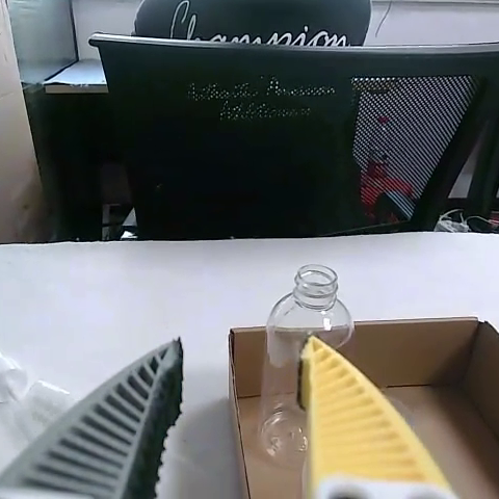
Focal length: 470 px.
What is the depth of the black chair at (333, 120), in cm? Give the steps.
Real size ≈ 52.2 cm
Opposite edges: (114, 120), (481, 120)
Size in pixels = 481 − 114 = 367 px
Distance = focal length × real size ÷ size in pixels = 470 × 52.2 ÷ 367 = 66.9 cm
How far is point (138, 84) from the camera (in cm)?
64.5
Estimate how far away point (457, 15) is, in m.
2.068
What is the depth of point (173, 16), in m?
0.736
